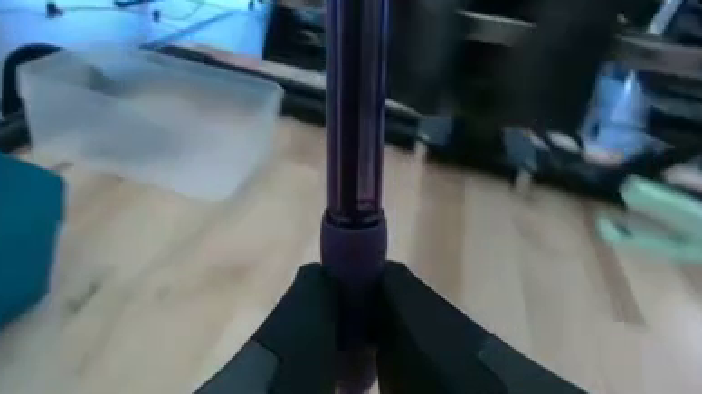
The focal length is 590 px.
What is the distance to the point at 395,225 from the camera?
1.558 ft

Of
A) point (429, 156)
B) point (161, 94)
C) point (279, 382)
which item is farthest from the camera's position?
point (429, 156)

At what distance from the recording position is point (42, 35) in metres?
3.01

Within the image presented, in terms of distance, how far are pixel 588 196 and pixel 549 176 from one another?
4.4 centimetres

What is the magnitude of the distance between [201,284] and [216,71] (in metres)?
0.23

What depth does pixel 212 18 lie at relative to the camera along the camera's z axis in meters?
3.76

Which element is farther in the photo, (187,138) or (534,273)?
(534,273)

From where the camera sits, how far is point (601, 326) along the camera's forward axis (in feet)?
1.36

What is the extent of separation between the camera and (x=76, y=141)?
1.409 ft

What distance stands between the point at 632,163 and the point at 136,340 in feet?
1.63

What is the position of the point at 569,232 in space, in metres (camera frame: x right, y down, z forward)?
(0.190, 0.031, 0.536)

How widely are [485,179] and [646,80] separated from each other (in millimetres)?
387

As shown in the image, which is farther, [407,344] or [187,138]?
[187,138]

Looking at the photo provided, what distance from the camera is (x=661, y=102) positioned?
22.1cm

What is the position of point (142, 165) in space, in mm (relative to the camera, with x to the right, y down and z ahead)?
(-158, -24, 430)

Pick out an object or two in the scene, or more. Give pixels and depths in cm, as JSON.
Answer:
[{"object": "purple pen", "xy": [350, 75], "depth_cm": 8.8}]

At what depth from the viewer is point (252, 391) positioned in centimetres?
6.1

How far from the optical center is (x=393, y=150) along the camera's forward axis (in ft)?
2.01
